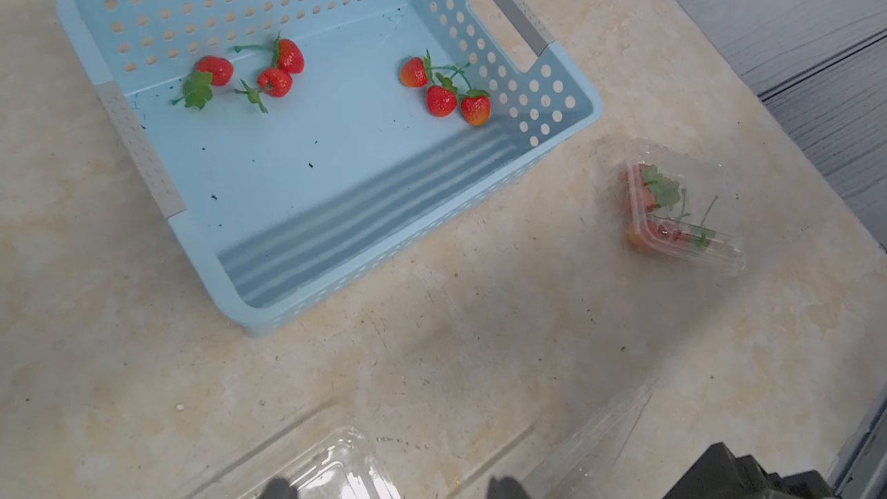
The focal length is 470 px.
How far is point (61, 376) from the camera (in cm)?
25.4
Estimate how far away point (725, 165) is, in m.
0.480
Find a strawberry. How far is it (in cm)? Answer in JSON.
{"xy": [214, 65], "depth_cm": 33.4}
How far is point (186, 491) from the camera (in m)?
0.250
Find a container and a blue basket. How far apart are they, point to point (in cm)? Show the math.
Container: at (680, 198), depth ≈ 39.3 cm
Blue basket: at (293, 195), depth ≈ 32.7 cm
Difference in the image plane ≈ 31.4 cm
Depth difference = 39.3 − 32.7 = 6.6 cm
Total distance = √(difference in the image plane² + depth difference²) = √(31.4² + 6.6²) = 32.1 cm
